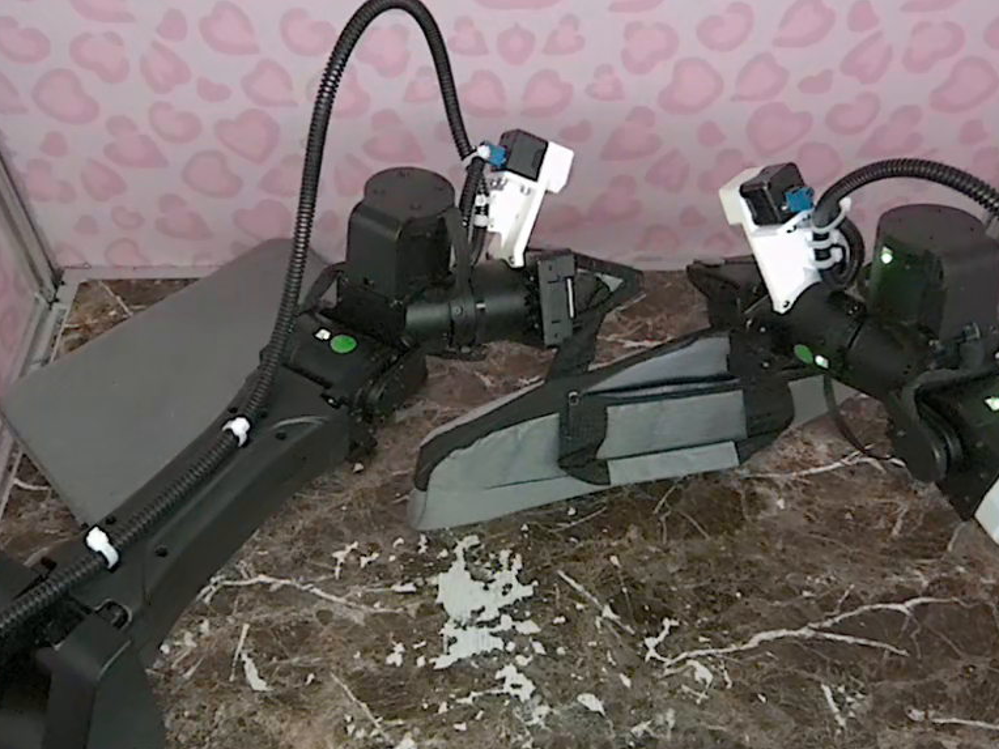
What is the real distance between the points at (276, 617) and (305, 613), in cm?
2.8
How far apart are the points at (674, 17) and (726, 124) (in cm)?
15.3
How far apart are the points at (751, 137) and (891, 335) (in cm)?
58.9
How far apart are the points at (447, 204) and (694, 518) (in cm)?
54.7
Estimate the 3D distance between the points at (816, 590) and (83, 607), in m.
0.732
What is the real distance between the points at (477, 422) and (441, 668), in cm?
29.7
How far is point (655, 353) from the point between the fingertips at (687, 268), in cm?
7.0
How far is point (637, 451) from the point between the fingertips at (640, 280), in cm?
14.8
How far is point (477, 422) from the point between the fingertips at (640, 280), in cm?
16.1
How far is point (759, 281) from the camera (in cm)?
65.1
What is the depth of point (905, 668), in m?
0.907
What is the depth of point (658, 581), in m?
0.964
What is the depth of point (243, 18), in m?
1.014
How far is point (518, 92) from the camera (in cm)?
108.5
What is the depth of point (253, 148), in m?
1.139
